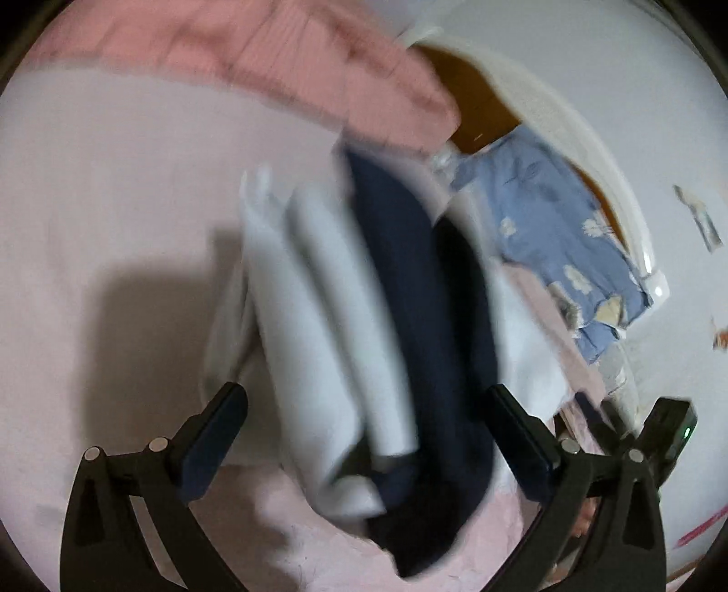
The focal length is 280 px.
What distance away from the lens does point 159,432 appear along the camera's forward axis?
0.106 metres

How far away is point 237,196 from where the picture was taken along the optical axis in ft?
0.729

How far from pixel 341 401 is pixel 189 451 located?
0.052m

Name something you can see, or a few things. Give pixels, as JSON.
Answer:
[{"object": "pink bed sheet", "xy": [113, 191]}]

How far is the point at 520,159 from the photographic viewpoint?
25.26 inches

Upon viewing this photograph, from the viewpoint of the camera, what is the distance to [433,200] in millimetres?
554

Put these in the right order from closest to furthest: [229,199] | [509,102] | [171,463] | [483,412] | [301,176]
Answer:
[171,463] < [483,412] < [229,199] < [301,176] < [509,102]

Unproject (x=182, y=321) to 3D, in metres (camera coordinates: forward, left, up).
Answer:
(0.145, 0.108, -0.010)

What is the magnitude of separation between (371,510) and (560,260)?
0.760 metres

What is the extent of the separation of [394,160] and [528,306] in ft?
1.318

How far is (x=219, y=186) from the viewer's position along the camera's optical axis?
214mm

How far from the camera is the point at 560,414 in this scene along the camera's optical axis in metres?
0.394

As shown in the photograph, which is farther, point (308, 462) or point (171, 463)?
point (308, 462)

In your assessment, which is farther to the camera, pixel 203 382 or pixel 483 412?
pixel 203 382

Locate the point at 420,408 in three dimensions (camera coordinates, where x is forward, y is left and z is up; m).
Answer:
(0.093, -0.021, -0.037)

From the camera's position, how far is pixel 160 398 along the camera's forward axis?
0.115 metres

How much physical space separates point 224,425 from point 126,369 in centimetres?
8.1

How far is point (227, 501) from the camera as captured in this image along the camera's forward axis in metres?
0.108
